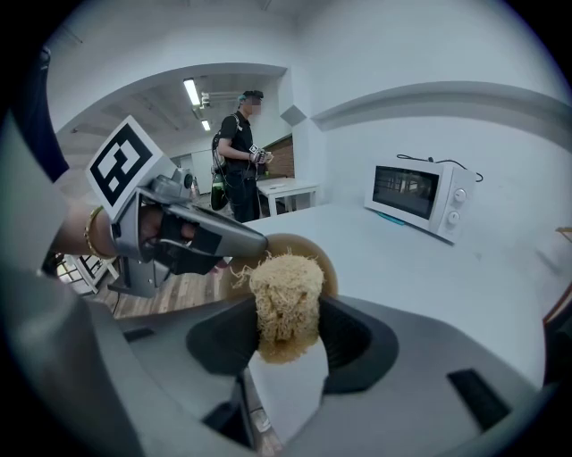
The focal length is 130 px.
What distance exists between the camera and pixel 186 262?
0.13 m

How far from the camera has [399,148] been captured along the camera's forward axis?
27.93 inches

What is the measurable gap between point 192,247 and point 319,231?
0.41 metres

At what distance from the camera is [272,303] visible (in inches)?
3.37

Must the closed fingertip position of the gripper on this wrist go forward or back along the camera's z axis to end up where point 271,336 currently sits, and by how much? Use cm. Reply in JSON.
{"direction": "back", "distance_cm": 2.5}

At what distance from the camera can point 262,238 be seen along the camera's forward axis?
0.14 metres

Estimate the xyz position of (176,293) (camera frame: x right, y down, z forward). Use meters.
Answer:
(-1.257, 0.737, 1.168)

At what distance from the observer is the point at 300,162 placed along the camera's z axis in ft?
5.25

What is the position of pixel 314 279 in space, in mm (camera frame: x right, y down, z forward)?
(19, 38, 94)

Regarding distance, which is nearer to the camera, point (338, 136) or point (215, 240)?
point (215, 240)

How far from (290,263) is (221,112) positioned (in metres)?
5.58

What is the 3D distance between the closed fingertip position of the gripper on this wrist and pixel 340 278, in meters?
0.21

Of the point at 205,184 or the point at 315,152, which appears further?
the point at 205,184

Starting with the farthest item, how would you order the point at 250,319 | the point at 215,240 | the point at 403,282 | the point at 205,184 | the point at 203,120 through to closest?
the point at 205,184 > the point at 203,120 > the point at 403,282 > the point at 215,240 > the point at 250,319

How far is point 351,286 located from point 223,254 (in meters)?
0.25

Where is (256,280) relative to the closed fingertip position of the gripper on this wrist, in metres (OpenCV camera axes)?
(-0.017, -0.014, -0.013)

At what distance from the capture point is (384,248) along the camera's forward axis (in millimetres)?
345

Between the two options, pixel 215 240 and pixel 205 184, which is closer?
pixel 215 240

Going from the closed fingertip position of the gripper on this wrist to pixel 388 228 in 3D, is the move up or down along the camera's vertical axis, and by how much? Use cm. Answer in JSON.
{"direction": "up", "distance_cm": 4.8}

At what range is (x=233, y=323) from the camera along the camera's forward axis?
62mm

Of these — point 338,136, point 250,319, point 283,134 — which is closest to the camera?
point 250,319

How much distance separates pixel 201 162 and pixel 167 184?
5.87 m

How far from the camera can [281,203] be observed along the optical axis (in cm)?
304.5

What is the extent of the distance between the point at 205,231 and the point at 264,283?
2.60 inches

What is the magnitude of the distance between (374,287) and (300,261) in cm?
23.6

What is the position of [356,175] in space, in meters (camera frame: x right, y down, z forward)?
(0.627, -0.487, 1.136)

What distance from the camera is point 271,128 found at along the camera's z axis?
7.639ft
